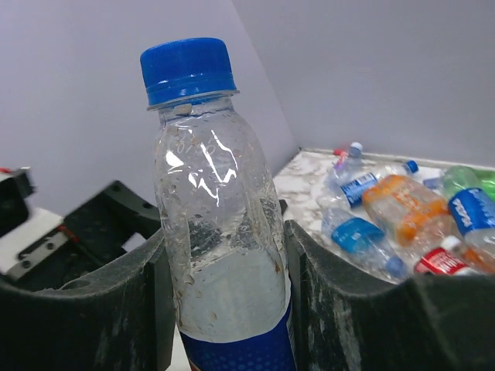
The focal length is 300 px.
Not the length, the width: how wide is the orange bottle at (406,209)? Report lengths in mm. Answer in a sentence.
Answer:
It's about 155 mm across.
I'm wondering how far the label at (472,206) is from the orange bottle at (406,209). Report lengths in mm. Answer in a sentence.
Answer:
I get 104 mm.
Let me know the depth of the label at (472,206). Report lengths in mm. Answer in a sentence.
Answer:
That's 472 mm.
